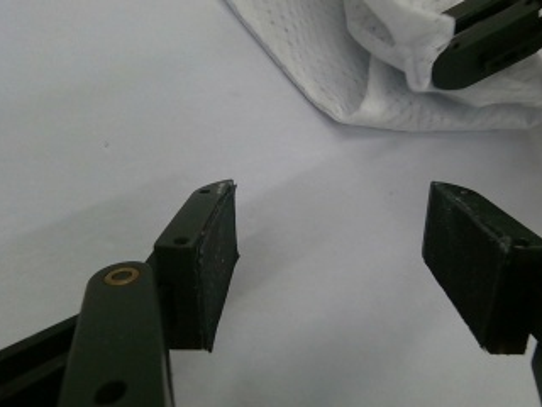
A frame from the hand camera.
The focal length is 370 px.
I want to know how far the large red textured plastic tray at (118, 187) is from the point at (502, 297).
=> large red textured plastic tray not found
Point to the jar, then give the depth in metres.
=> no jar visible
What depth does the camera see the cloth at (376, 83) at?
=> approx. 0.169 m
